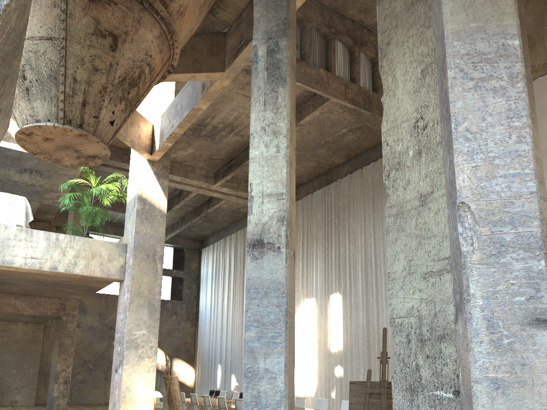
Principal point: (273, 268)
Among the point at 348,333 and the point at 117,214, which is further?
the point at 117,214

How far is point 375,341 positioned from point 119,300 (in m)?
8.62

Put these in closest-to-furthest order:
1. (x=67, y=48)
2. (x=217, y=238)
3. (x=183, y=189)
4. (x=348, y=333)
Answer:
(x=67, y=48) < (x=348, y=333) < (x=183, y=189) < (x=217, y=238)

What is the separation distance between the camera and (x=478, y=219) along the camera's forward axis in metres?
1.97

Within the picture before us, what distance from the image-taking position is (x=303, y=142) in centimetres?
1610

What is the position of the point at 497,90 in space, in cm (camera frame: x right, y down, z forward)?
(99, -79, 208)

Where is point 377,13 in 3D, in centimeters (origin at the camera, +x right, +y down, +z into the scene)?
(85, -208, 383)

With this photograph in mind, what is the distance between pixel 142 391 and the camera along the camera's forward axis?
8398 mm

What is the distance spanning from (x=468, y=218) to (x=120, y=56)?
3573 millimetres

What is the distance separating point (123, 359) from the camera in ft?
27.3

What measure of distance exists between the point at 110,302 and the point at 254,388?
2309 cm

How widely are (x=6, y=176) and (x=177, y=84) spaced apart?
5.01 meters

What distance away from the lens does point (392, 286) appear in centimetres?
330

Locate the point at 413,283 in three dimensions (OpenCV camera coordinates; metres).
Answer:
(0.94, 0.10, 3.15)

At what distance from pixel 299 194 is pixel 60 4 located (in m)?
16.2

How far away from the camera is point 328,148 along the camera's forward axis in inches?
650

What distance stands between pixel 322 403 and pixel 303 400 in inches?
32.3

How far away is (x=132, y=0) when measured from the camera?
13.6 ft

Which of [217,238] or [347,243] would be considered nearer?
[347,243]

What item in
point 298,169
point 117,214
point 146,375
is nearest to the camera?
point 146,375

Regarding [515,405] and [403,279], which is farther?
[403,279]

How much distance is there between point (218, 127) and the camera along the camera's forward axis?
15166 millimetres

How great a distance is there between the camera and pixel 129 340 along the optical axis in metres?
8.44
